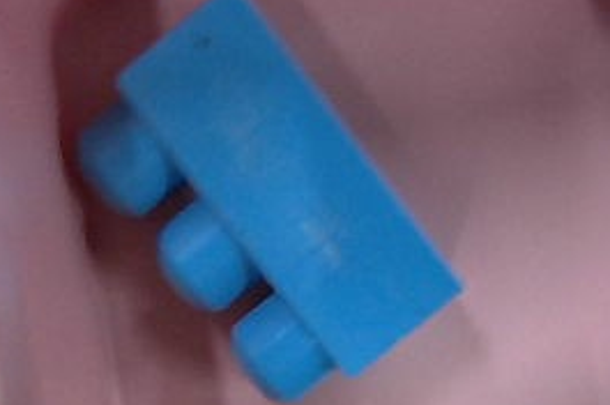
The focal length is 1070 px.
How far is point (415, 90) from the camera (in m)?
0.299
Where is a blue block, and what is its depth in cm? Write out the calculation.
Position in the image: (219, 116)
Edge pixels: (142, 56), (381, 354)
Span in pixels = √((381 − 142)² + (354 − 56)²) = 382 px
True span ≈ 9.5 cm
Depth = focal length × true span / span in pixels = 1070 × 9.5 / 382 = 26.6 cm
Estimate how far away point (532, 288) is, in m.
0.307
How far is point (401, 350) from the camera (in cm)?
30.7
